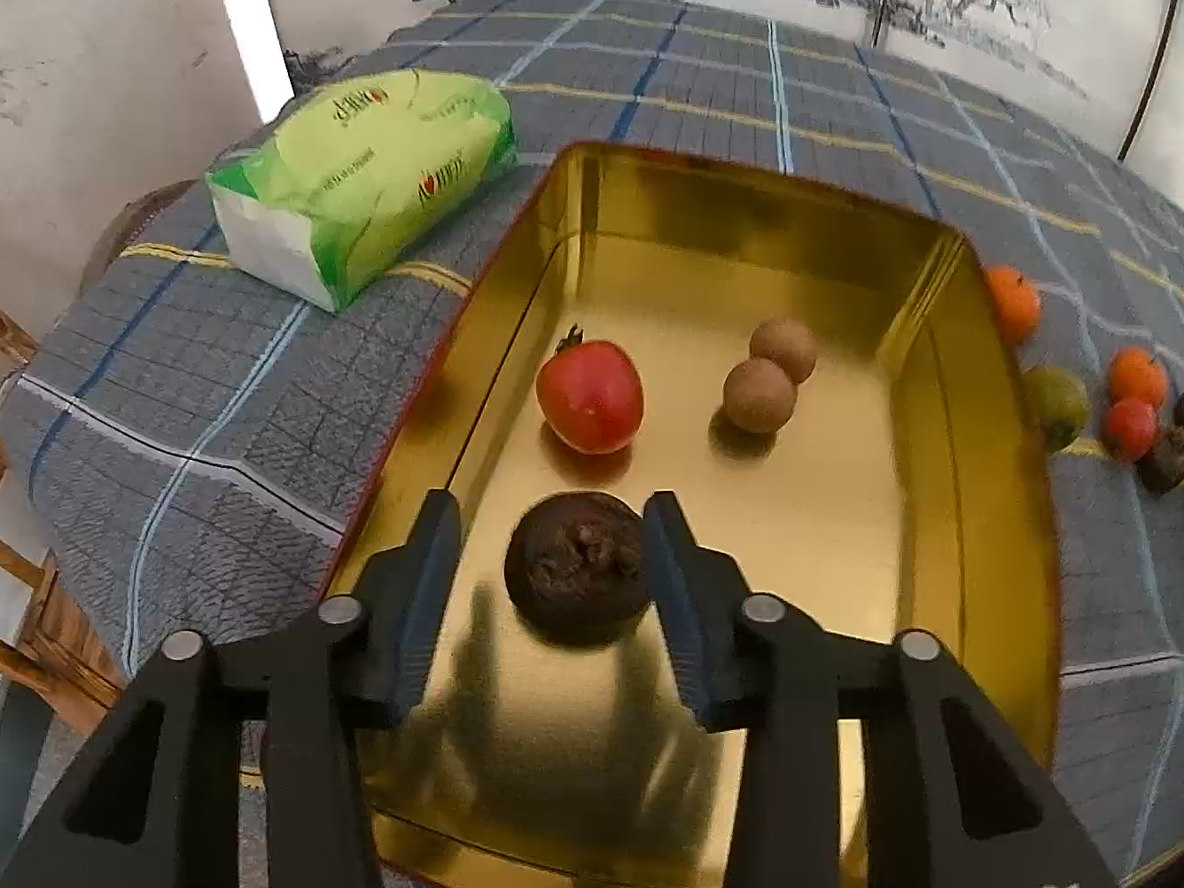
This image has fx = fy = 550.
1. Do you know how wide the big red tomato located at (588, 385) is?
approx. 3.3 centimeters
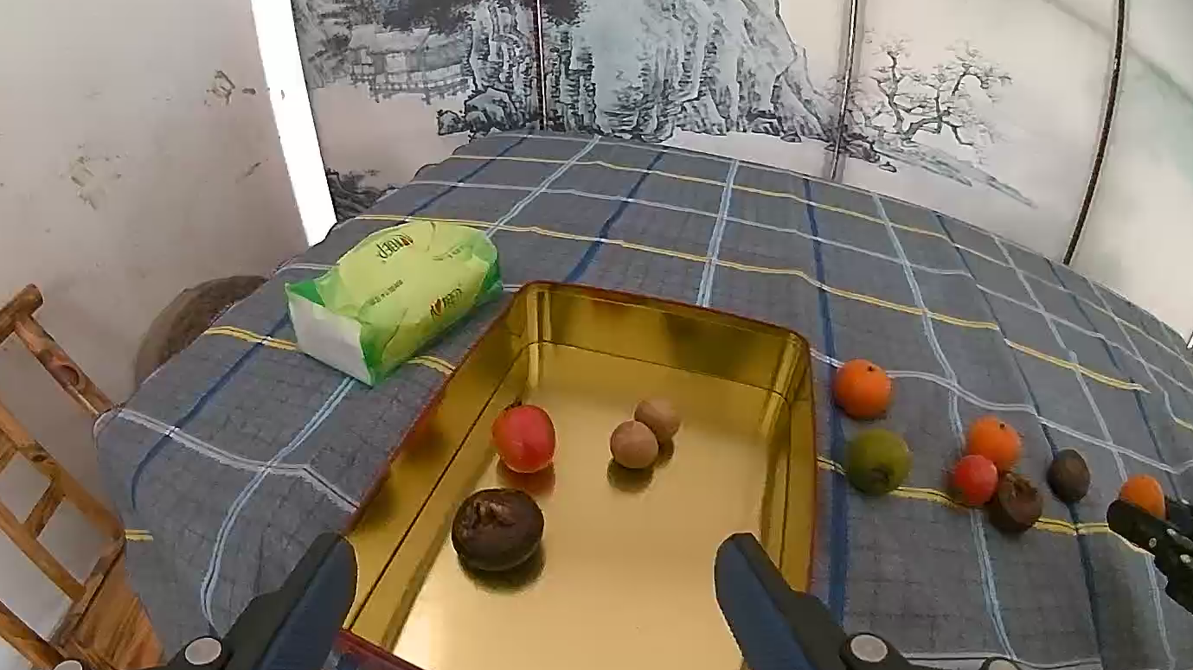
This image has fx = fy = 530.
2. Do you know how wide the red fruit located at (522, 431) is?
approx. 3.1 centimeters
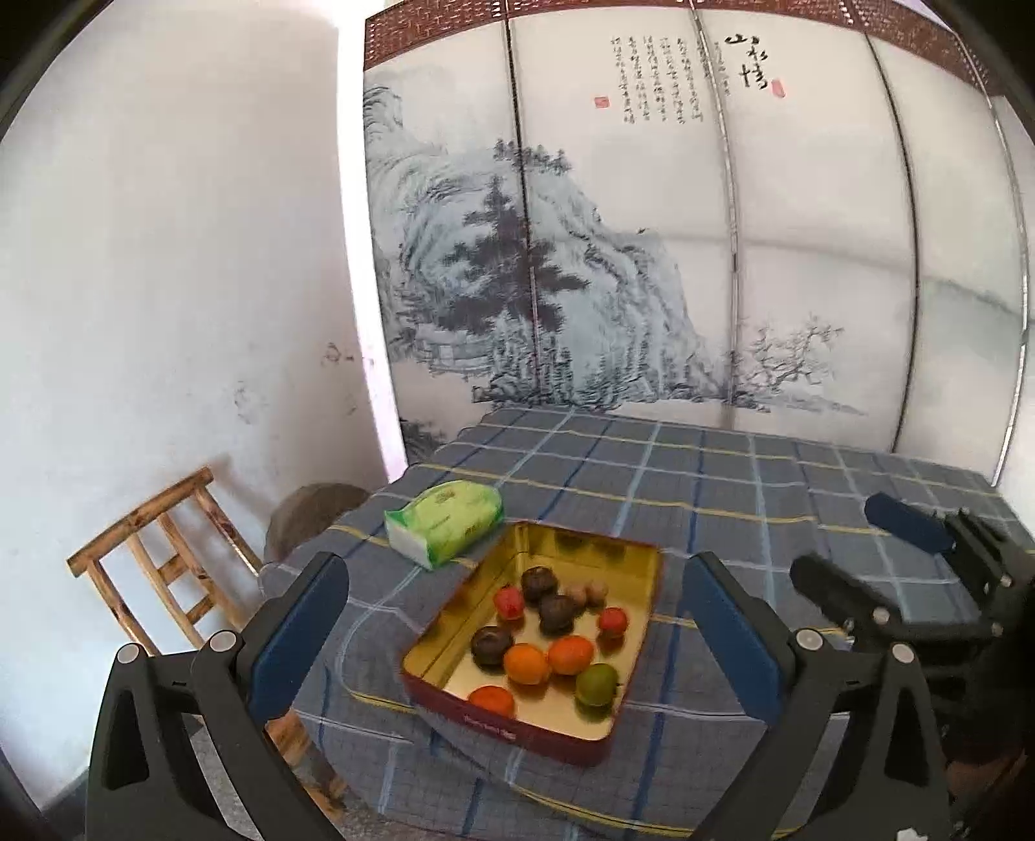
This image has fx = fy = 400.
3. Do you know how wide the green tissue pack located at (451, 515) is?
approx. 8.7 centimeters
